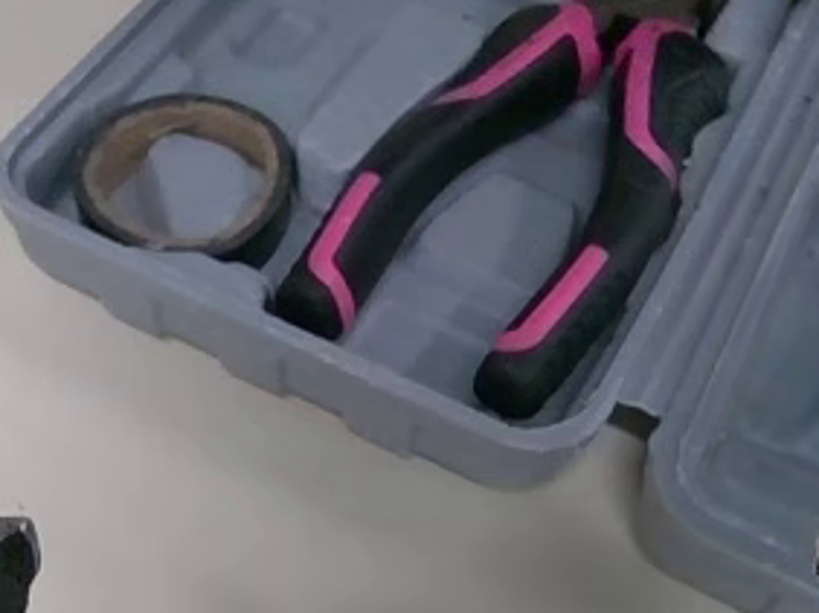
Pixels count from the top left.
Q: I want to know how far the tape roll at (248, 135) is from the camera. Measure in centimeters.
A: Around 22.7 centimeters.
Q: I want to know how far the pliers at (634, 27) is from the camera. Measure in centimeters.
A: Around 23.8 centimeters.
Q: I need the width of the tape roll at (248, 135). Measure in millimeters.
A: It's about 42 millimeters across.
